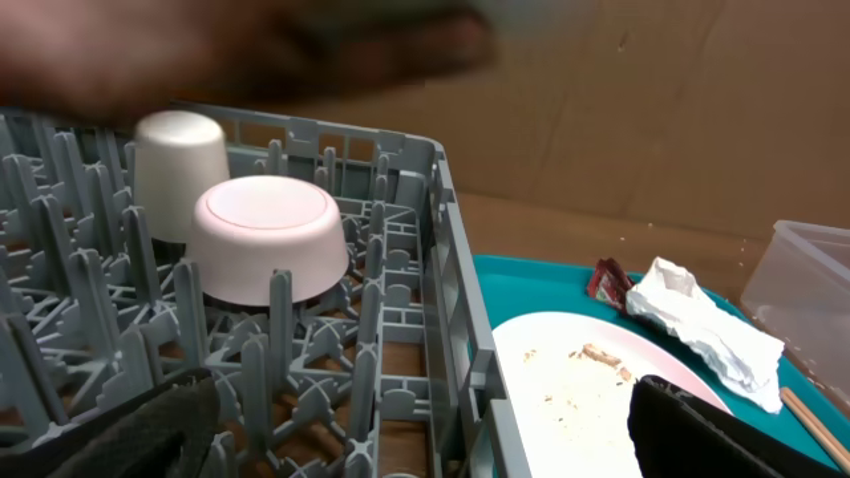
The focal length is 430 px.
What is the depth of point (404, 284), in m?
0.39
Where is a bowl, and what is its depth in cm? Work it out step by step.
Position in the image: (267, 223)
Edges: (186, 252), (342, 228)
Apparent size = √((342 - 186)² + (252 - 228)²) = 158 px
Real size ≈ 10.6 cm
Depth = focal length × real size / apparent size = 430 × 10.6 / 158 = 28.8 cm
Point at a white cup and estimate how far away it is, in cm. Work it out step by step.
Position in the image: (181, 150)
Edges: (181, 112), (181, 242)
Apparent size = 242 - 112 = 130 px
Real size ≈ 10.3 cm
Depth = focal length × real size / apparent size = 430 × 10.3 / 130 = 34.1 cm
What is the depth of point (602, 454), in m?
0.27
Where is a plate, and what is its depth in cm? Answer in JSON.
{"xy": [547, 332], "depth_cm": 34.1}
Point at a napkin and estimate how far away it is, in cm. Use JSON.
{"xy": [739, 351], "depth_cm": 36.1}
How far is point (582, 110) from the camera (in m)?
0.56
